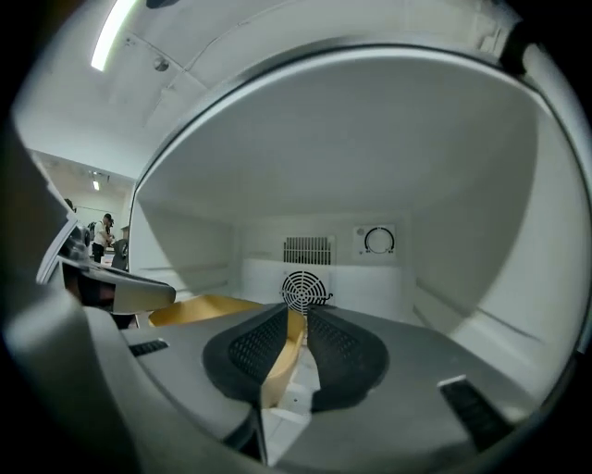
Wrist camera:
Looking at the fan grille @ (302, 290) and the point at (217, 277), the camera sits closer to the fan grille @ (302, 290).
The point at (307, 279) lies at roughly 22.8 cm from the camera.
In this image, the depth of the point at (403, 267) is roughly 17.3 cm.
